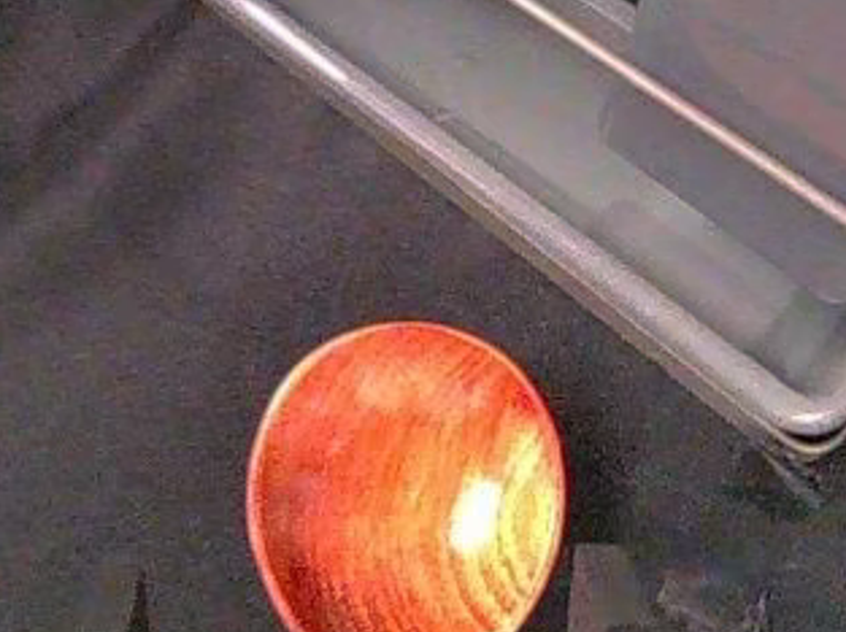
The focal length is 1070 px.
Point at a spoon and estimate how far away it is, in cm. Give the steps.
Location: (406, 476)
Endpoints: (271, 601), (564, 503)
Apparent span = √((564 − 271)² + (601 − 503)²) = 309 px
Actual span ≈ 5.8 cm
Distance from the camera = focal length × actual span / apparent span = 1070 × 5.8 / 309 = 20.1 cm
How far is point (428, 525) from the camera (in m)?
0.206
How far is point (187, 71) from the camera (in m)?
0.279
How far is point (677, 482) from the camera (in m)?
0.222
